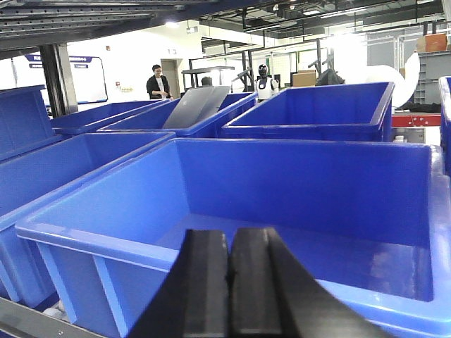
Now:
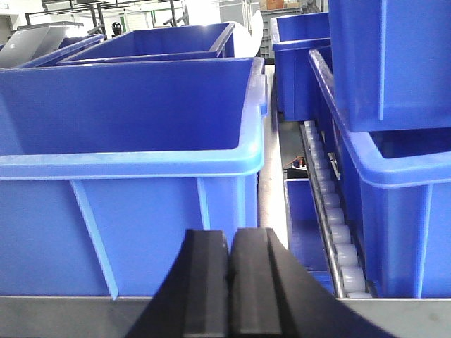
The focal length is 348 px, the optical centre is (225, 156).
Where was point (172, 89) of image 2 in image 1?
[331, 170]
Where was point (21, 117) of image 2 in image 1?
[191, 179]
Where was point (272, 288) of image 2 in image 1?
on the gripper
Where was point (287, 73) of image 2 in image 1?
out of view
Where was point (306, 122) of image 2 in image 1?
out of view
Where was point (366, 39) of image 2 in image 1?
out of view
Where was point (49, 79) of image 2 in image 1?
[218, 150]
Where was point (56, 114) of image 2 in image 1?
[219, 180]
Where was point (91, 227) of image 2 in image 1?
out of view
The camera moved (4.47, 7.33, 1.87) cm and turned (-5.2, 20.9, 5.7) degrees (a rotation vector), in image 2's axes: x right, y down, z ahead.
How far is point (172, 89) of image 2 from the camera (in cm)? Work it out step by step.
Match in image 1: (331, 170)
Lens distortion: small
With the camera's turn undone = (331, 170) rotated by (5.2, -20.9, -5.7) degrees = (200, 134)
Shift in y = 134 - 89 = 45 px
Pixels from centre = 134 - 156 = -22 px
Depth = (focal length * move down - pixels from centre * move ahead) / shift = (348 * 7.33 - (-22) * 1.87) / 45 = (2550.84 - (-41.14)) / 45 = 2591.98 / 45 = 57.6 cm
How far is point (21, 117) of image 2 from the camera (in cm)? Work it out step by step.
Match in image 1: (191, 179)
Lens distortion: small
With the camera's turn undone = (191, 179) rotated by (5.2, -20.9, -5.7) degrees = (53, 158)
Shift in y = 158 - 117 = 41 px
Pixels from centre = 158 - 156 = 2 px
Depth = (focal length * move down - pixels from centre * move ahead) / shift = (348 * 7.33 - 2 * 1.87) / 41 = (2550.84 - 3.74) / 41 = 2547.1 / 41 = 62.1 cm
